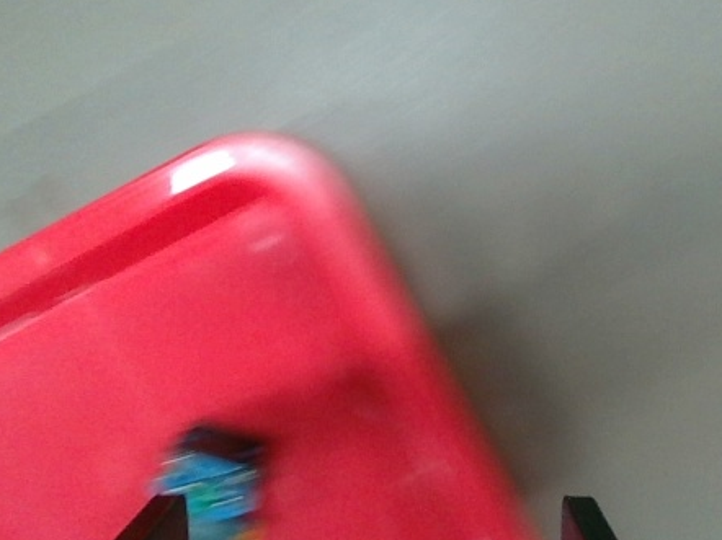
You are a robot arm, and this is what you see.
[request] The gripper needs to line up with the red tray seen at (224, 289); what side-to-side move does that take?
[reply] Left by 2.7 in
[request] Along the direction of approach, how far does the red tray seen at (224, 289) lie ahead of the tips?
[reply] 3.8 in
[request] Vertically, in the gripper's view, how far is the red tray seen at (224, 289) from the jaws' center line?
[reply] Up by 1.8 in
